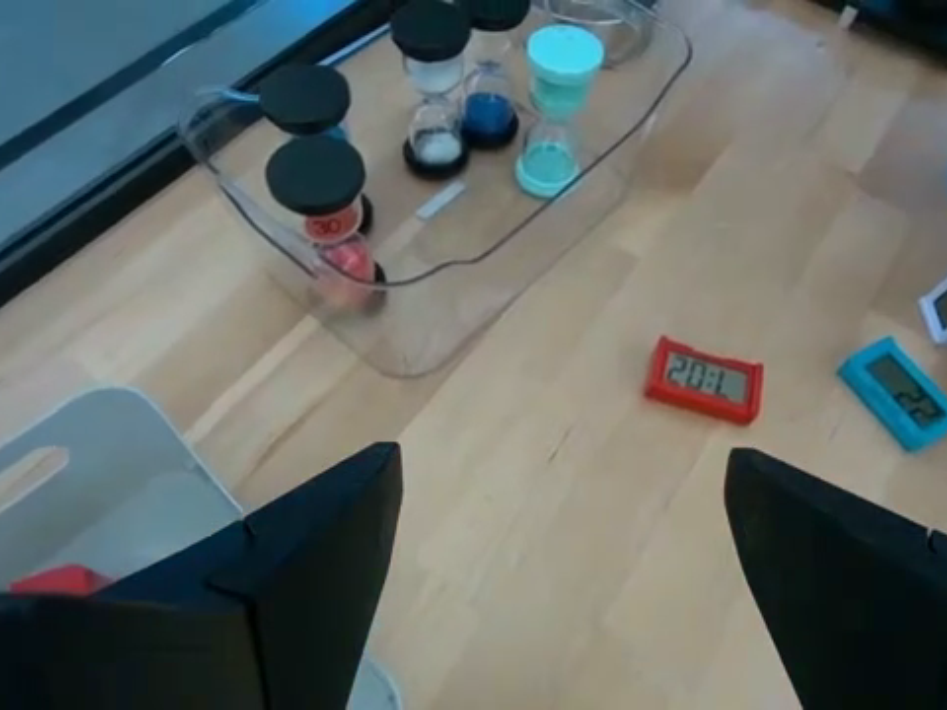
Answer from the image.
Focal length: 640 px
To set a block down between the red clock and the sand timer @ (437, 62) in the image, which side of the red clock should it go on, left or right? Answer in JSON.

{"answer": "left"}

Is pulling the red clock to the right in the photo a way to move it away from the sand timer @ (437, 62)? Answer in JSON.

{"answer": "yes"}

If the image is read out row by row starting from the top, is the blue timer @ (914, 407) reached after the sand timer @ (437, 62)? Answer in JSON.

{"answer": "yes"}

